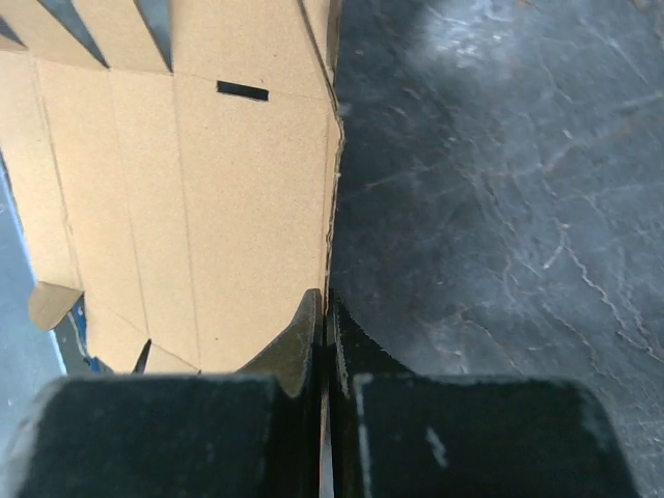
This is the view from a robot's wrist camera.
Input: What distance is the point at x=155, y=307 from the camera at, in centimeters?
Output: Estimated at 23.8 cm.
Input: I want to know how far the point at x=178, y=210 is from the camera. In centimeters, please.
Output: 20.4 cm from the camera.
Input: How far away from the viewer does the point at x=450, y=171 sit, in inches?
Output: The point at x=450, y=171 sits about 5.9 in away.
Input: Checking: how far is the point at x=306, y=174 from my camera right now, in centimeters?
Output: I'd say 15.9 cm.
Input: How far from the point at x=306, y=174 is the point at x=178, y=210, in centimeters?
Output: Looks like 8.1 cm.
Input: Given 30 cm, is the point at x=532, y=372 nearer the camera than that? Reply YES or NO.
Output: YES.
